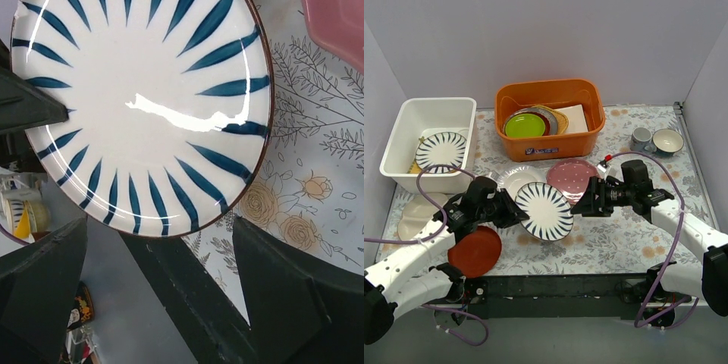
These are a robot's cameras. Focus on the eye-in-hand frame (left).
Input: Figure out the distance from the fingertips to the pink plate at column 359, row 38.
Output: 5.8 inches
